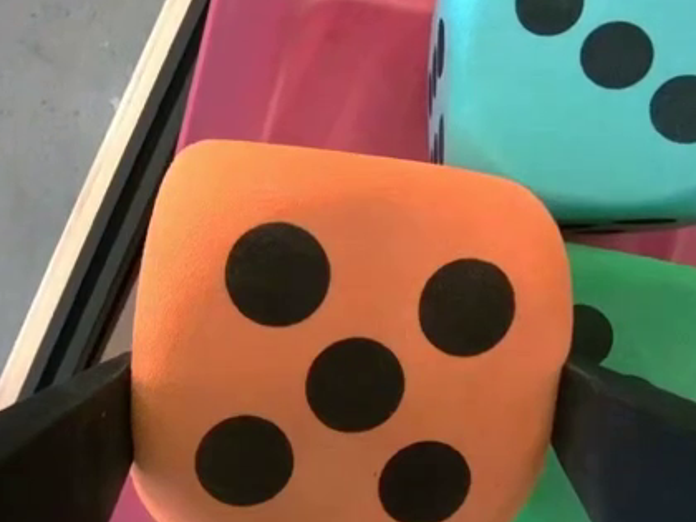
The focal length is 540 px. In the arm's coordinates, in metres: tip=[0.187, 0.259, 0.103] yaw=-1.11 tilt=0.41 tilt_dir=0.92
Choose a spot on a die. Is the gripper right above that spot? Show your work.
Die: pixel (352, 320)
Where the gripper would land: (345, 370)
Gap right in the image ≈ 0.002 m
Gap up in the image ≈ 0.011 m
Image right, in the arm's axes = (cos(yaw), sin(yaw)) = (cos(-1.11), sin(-1.11)) = (0.445, -0.896)
Image up, in the arm's axes = (-sin(yaw), cos(yaw)) = (0.896, 0.445)
Move = gap right × image right + gap up × image up = 0.002 × (0.445, -0.896) + 0.011 × (0.896, 0.445) = (0.011, 0.003) m
Target = tip + move = (0.187, 0.259) + (0.011, 0.003) = (0.198, 0.262) m
Length of the move = √(0.011² + 0.003²) = 0.011 m
Lined up (within 0.02 m)? 0.011 < 0.02, so yes
